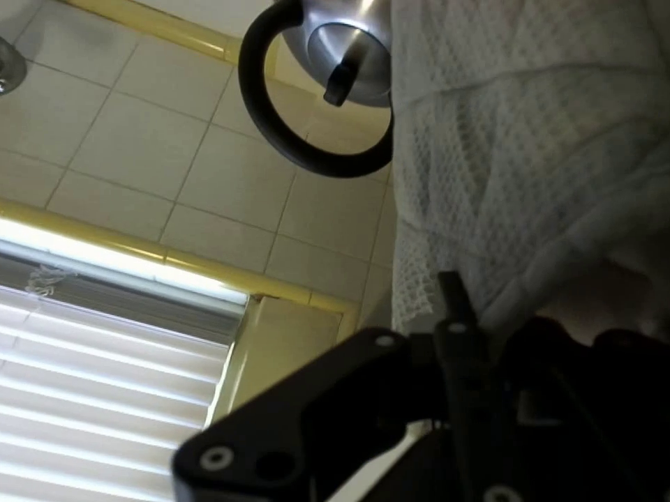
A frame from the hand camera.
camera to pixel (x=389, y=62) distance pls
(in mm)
391 mm.
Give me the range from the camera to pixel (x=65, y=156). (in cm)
54.8 cm.
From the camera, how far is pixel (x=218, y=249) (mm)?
543 mm.
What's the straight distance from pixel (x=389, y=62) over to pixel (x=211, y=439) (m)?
0.355 m.
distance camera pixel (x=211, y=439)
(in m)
0.091 m.
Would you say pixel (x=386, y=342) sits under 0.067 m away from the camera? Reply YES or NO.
NO.
